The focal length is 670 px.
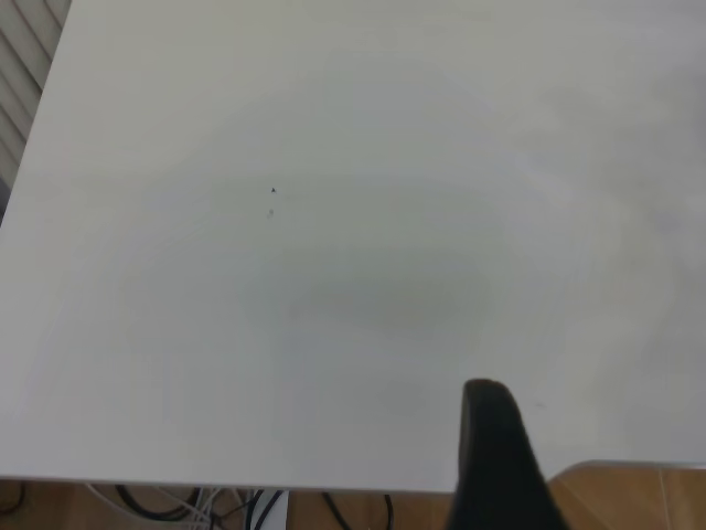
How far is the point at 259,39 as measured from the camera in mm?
626

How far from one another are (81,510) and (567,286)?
3.324ft

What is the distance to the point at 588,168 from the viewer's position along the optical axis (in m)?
0.555

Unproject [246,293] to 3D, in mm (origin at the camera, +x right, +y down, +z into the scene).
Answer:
(-87, 15, 518)

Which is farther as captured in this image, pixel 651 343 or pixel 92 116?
pixel 92 116

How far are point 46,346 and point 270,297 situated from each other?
0.168m

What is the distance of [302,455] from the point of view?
0.465 metres

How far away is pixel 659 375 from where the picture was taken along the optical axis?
480 millimetres

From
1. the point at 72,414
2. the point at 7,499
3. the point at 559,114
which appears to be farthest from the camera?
the point at 7,499

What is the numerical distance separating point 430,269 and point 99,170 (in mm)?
289

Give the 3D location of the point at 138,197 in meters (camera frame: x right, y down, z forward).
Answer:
(-0.182, -0.062, 0.558)

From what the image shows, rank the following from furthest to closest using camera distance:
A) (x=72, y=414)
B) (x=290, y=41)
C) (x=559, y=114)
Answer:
(x=290, y=41)
(x=559, y=114)
(x=72, y=414)

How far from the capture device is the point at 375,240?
1.752 ft

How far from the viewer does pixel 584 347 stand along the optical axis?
1.611ft

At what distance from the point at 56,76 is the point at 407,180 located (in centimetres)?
33.3

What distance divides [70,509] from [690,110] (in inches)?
44.68

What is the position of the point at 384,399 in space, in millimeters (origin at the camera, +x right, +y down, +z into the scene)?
(17, 90, 479)

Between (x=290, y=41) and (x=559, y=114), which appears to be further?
(x=290, y=41)

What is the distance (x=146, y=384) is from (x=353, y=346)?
0.498 ft

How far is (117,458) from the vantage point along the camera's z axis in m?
0.468

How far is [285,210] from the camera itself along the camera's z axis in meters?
0.548

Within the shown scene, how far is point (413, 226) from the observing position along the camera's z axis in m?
0.538

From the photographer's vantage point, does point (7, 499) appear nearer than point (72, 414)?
No
